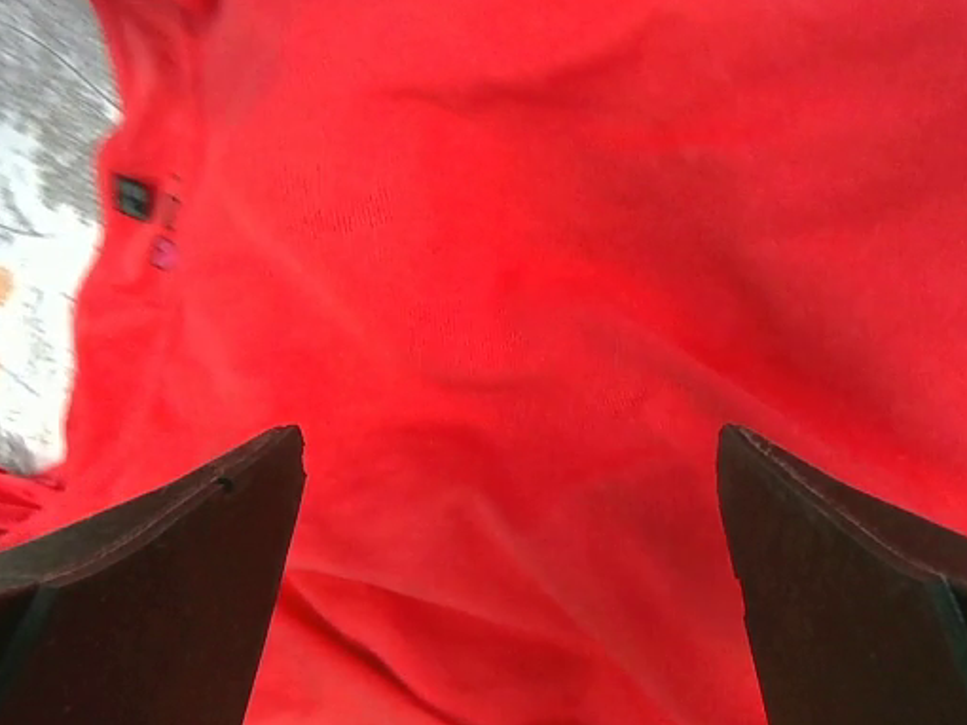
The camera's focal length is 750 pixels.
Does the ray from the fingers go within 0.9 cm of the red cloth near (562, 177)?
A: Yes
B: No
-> B
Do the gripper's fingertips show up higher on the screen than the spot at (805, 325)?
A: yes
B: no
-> B
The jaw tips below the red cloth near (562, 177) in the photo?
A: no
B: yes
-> B
